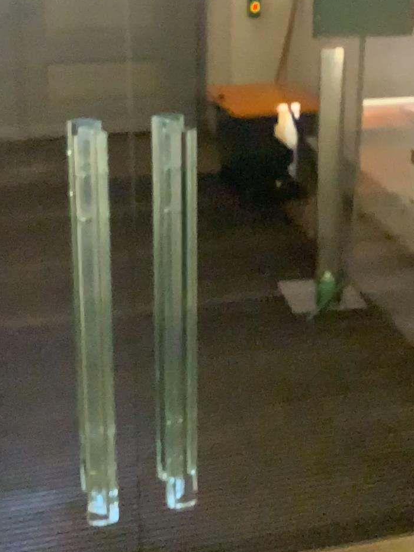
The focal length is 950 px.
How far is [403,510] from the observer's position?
11.5 ft

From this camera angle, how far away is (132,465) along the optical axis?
290 centimetres

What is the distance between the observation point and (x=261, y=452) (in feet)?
12.6

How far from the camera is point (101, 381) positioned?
9.03 feet

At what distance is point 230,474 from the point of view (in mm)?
3694

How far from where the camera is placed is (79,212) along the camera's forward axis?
2.62m
